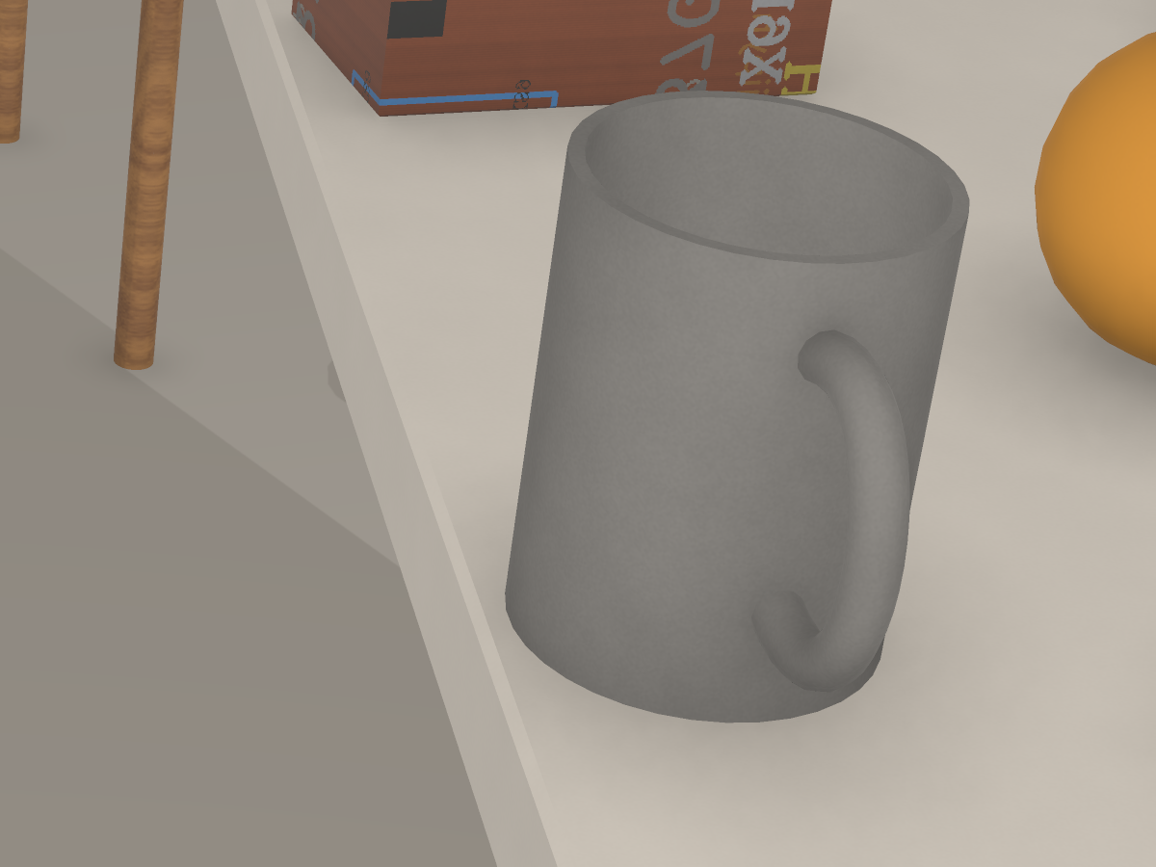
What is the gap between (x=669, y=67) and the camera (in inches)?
34.94

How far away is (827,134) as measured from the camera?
66.3 cm

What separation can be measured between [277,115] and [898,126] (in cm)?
15.3

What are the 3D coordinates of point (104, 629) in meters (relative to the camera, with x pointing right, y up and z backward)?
(-0.292, -0.121, -2.238)

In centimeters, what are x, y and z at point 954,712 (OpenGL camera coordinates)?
(6.8, -5.1, -65.9)

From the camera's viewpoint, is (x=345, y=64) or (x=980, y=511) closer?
(x=980, y=511)

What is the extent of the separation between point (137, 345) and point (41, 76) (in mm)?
510

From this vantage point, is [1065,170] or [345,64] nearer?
[1065,170]

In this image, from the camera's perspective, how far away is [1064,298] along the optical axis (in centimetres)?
78.9

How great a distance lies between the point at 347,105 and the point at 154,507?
153.3 centimetres

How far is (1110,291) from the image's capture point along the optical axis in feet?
2.52

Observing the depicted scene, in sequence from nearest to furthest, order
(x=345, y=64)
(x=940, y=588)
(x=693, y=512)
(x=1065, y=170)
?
(x=693, y=512)
(x=940, y=588)
(x=1065, y=170)
(x=345, y=64)

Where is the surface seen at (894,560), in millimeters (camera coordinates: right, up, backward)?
(52, -21, -592)

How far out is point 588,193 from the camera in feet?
2.03

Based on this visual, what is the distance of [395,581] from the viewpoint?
91.88 inches

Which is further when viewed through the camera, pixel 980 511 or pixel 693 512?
pixel 980 511

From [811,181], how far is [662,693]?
3.92 inches

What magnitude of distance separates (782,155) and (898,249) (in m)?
0.06

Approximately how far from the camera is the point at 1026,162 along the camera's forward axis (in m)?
0.89

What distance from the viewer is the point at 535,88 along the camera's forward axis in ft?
2.87

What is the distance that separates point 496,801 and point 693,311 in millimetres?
100

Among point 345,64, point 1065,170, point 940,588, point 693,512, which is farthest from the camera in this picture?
point 345,64

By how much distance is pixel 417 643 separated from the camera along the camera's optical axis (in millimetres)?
2271
